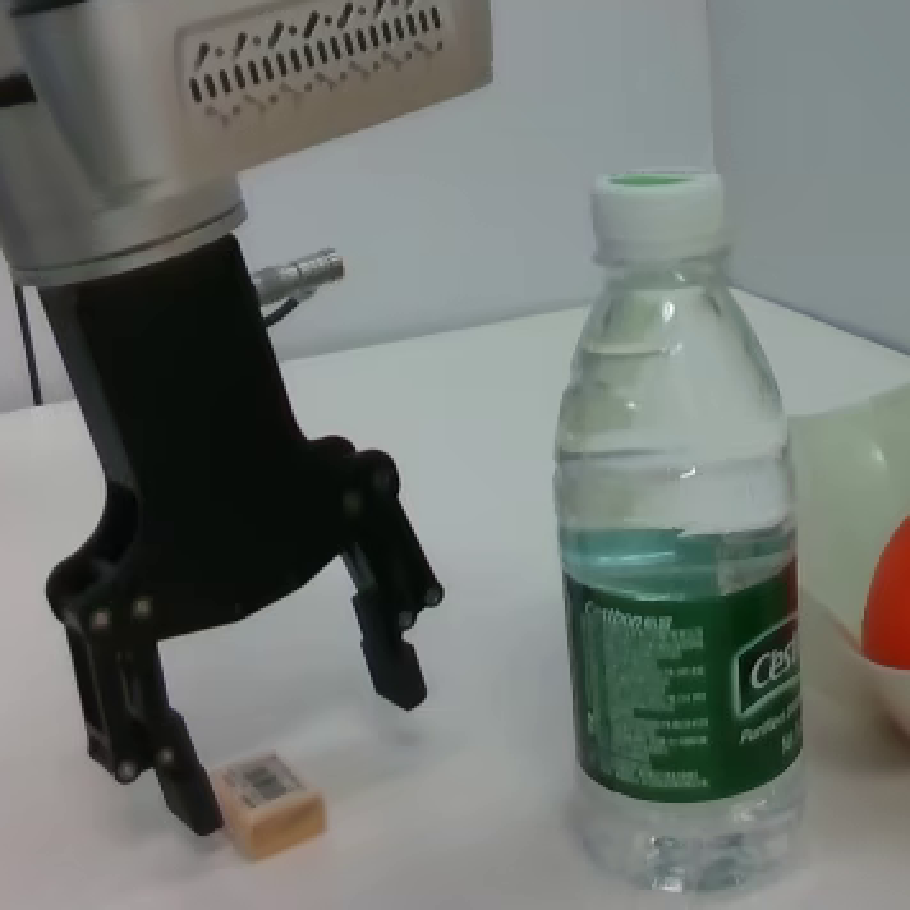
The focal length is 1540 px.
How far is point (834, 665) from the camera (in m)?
0.469
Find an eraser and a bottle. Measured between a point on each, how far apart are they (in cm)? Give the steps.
Eraser: at (269, 803), depth ≈ 41.5 cm
Bottle: at (678, 555), depth ≈ 36.3 cm
Difference across the image ≈ 13.2 cm
Depth difference = 41.5 − 36.3 = 5.2 cm
Total distance = √(difference across the image² + depth difference²) = √(13.2² + 5.2²) = 14.2 cm
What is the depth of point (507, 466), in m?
0.689
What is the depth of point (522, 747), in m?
0.459
